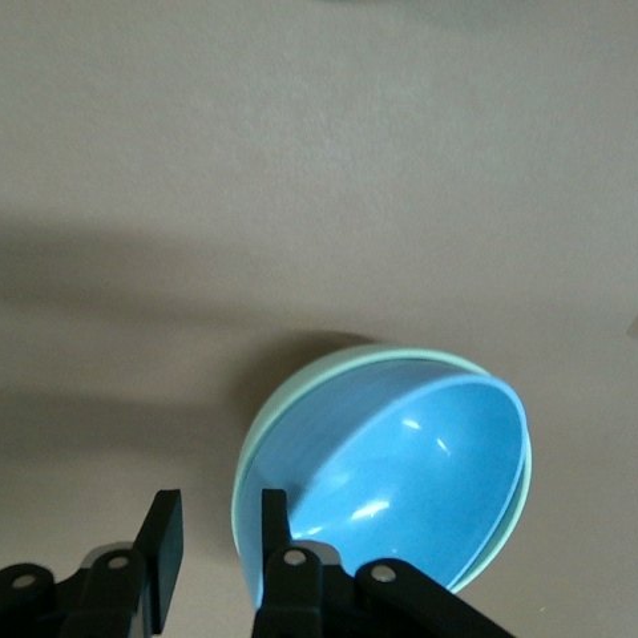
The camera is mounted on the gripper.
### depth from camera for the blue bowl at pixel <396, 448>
24.1 centimetres

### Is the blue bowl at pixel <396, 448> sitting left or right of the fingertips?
Right

